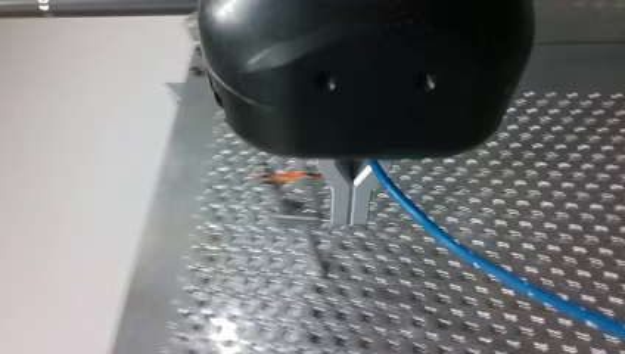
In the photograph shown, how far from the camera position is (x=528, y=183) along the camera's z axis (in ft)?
1.313

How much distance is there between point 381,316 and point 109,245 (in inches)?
10.44

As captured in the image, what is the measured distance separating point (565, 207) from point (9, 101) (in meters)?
0.624

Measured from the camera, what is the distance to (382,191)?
414 mm

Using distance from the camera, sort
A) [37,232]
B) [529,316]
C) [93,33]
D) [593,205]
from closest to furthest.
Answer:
[529,316]
[593,205]
[37,232]
[93,33]

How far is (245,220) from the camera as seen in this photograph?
16.38 inches

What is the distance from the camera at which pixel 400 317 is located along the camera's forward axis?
36.1 cm

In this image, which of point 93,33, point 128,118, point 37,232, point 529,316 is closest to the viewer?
point 529,316

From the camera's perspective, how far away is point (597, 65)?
44.9cm

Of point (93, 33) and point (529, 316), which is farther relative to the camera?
point (93, 33)

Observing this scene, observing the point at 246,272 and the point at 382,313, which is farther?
the point at 246,272

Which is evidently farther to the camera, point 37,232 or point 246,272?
point 37,232

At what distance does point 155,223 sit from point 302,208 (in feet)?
0.463

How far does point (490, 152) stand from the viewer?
0.418 meters

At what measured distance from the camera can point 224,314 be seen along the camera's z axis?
37.9 cm

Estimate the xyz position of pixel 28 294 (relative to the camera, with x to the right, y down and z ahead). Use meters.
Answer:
(-0.269, 0.096, 0.418)

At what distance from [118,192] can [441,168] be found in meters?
0.324

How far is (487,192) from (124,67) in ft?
1.470

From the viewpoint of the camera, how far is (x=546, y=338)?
1.122 ft

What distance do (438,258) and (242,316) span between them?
0.565 ft

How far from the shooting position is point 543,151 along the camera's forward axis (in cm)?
41.3

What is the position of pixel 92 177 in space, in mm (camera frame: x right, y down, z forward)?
(-239, -14, 477)

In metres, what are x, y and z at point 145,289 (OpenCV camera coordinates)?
(-0.152, 0.087, 0.397)
